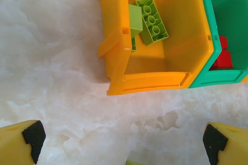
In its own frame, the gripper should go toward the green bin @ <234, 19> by 187mm to the right and 30mm up.
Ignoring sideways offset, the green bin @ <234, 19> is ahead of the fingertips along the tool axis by 214mm.
